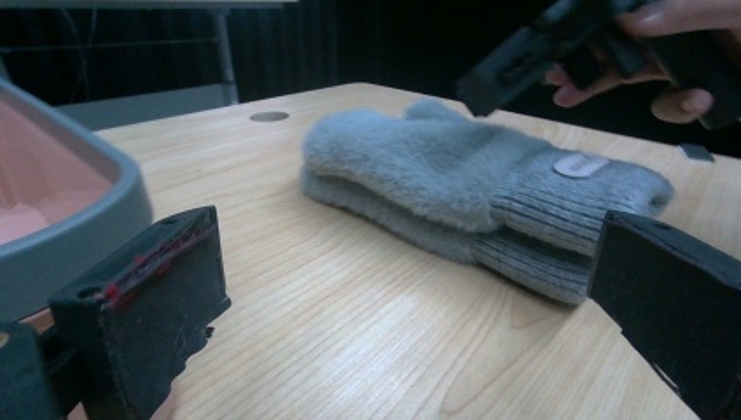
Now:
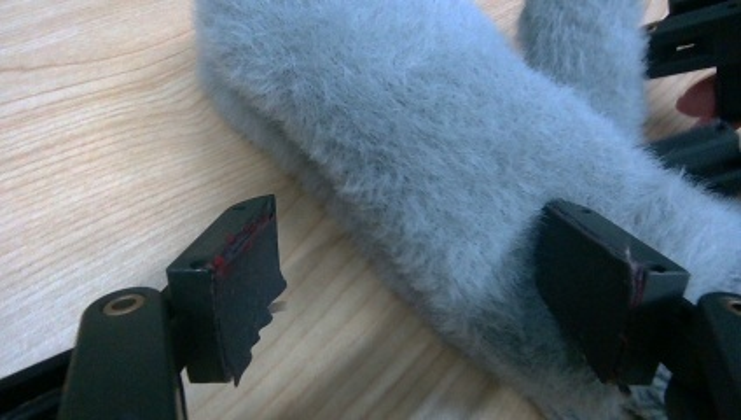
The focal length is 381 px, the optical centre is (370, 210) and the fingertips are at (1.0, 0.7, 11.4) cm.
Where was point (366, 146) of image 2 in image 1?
[383, 166]
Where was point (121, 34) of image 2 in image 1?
[264, 181]
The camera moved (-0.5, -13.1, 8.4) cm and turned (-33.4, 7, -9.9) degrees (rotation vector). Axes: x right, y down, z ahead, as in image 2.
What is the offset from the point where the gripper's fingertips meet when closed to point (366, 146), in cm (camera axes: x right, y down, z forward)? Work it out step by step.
Same point in image 1: (383, 166)
Lens distortion: small
With the camera's turn undone = (383, 166) rotated by (33.4, -7, 9.9) degrees = (365, -109)
Disparity in y = -109 - 146 = -255 px
Pixels from centre = -109 - 210 = -319 px
Depth = (focal length * move down - pixels from centre * move ahead) / disparity = (381 * (-13.1) - (-319) * 8.4) / (-255) = (-4991.1 - (-2679.6)) / (-255) = -2311.5 / (-255) = 9.1 cm
Right of the camera = (x - centre x) * depth / focal length = (366 - 370) * 9.1 / 381 = -0.1 cm
Down from the camera = (y - centre y) * depth / focal length = (146 - 210) * 9.1 / 381 = -1.5 cm
Offset = (right, down, depth) - fingertips = (-0.1, -1.5, 9.1) - (1.0, 0.7, 11.4) = (-1.1, -2.2, -2.3) cm
If I closed now, would that point be between the fingertips? no
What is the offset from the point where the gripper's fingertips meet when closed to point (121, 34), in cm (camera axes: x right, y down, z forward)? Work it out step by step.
Same point in image 1: (264, 181)
Lens distortion: small
With the camera's turn undone = (264, 181) rotated by (33.4, -7, 9.9) degrees = (204, -126)
Disparity in y = -126 - 34 = -160 px
Pixels from centre = -126 - 210 = -336 px
Depth = (focal length * move down - pixels from centre * move ahead) / disparity = (381 * (-13.1) - (-336) * 8.4) / (-160) = (-4991.1 - (-2822.4)) / (-160) = -2168.7 / (-160) = 13.6 cm
Right of the camera: about -9.0 cm
Down from the camera: about -6.4 cm
Offset = (right, down, depth) - fingertips = (-9.0, -6.4, 13.6) - (1.0, 0.7, 11.4) = (-10.0, -7.1, 2.2) cm
If I closed now, would that point be between the fingertips? no
